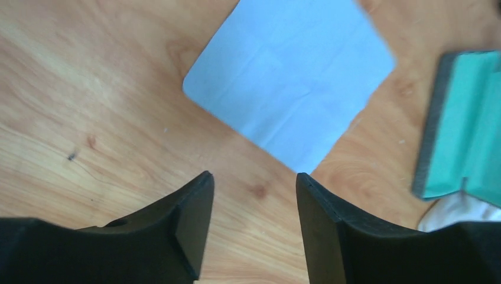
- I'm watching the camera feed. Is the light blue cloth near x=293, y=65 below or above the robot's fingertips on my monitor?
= above
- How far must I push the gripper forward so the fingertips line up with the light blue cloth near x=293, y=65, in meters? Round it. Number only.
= 0.09
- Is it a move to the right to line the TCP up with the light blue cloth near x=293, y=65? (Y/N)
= Y
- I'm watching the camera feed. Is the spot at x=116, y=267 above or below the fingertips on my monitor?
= below
